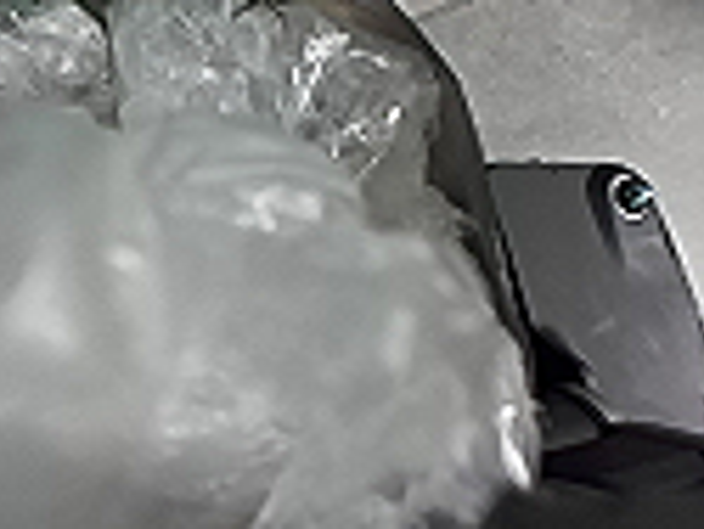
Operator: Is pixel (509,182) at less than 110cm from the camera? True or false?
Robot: true
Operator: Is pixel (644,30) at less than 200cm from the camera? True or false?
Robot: true
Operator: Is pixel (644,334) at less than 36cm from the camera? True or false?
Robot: false
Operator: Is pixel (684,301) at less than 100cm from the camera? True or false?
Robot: true
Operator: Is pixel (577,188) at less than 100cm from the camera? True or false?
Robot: true
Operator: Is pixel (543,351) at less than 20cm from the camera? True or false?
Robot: false
